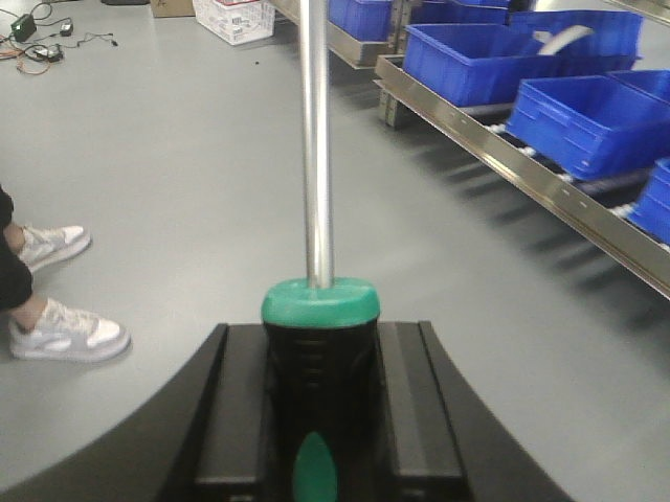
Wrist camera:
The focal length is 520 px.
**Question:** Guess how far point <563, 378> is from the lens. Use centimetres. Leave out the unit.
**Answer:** 134.2

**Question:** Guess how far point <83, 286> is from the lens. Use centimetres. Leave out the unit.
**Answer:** 148.8

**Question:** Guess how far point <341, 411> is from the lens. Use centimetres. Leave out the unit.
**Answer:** 10.5

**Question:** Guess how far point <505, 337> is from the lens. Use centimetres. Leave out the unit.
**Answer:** 143.4

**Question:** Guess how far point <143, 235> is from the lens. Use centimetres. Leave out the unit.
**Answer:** 166.0

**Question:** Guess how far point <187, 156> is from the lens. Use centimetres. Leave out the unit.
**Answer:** 201.6

